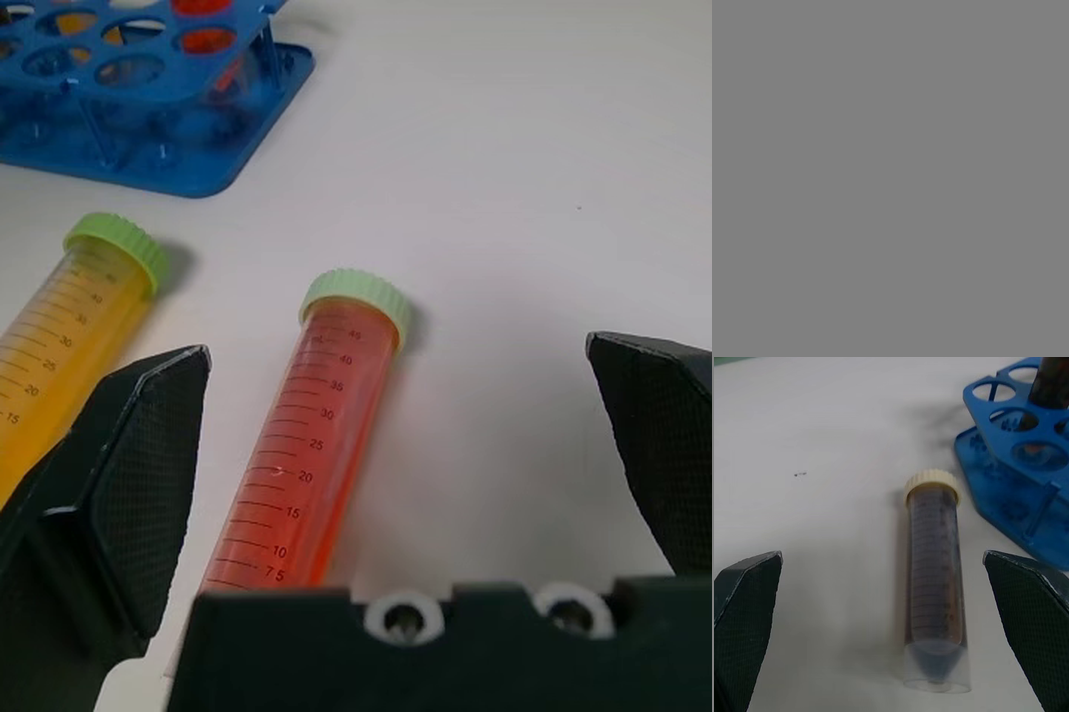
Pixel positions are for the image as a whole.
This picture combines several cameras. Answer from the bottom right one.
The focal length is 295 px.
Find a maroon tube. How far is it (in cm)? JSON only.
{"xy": [936, 600], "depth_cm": 12.9}
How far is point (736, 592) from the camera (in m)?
0.067
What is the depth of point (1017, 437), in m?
0.165
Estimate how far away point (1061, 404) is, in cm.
17.3
